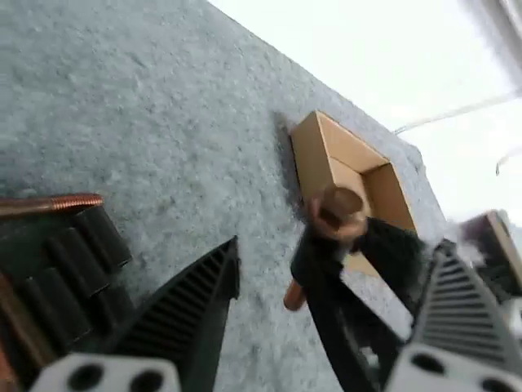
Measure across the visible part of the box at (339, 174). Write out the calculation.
Actual size ≈ 17.6 cm
Endpoints: (292, 142), (414, 226)
Size in the image = √((414 - 292)² + (226 - 142)²) = 148 px
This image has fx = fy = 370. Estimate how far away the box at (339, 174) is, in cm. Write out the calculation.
Distance from the camera = focal length × actual size / size in the image = 370 × 17.6 / 148 = 44.0 cm
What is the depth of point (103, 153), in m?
0.228
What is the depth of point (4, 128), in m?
0.194
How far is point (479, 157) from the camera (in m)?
0.839
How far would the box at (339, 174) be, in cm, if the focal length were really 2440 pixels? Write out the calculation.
Distance from the camera = focal length × actual size / size in the image = 2440 × 17.6 / 148 = 290.2 cm
